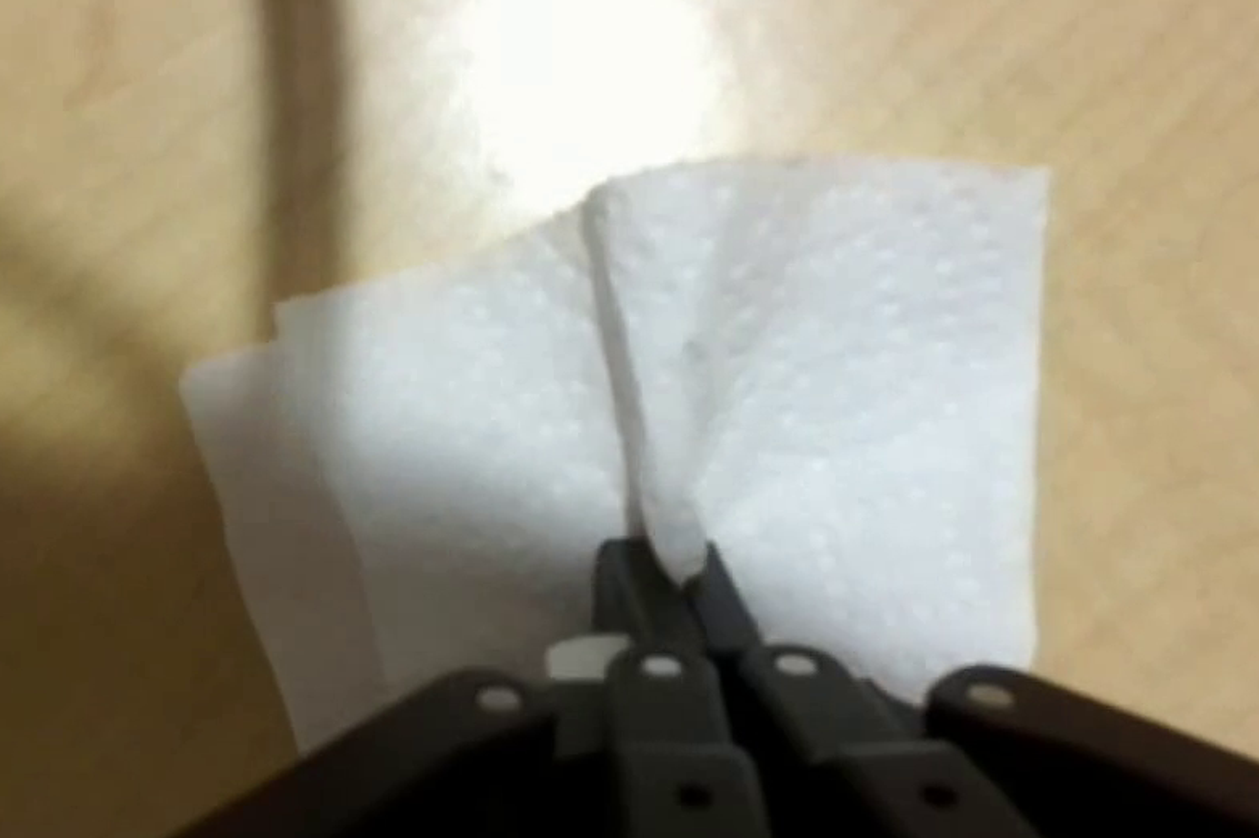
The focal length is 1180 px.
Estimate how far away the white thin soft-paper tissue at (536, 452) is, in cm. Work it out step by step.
Physical span ≈ 12.1 cm
Edge pixels: (215, 479), (1033, 411)
Apparent span = √((1033 - 215)² + (479 - 411)²) = 821 px
Depth = focal length × physical span / apparent span = 1180 × 12.1 / 821 = 17.4 cm
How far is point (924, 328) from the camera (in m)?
0.169
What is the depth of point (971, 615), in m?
0.171
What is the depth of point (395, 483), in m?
0.173
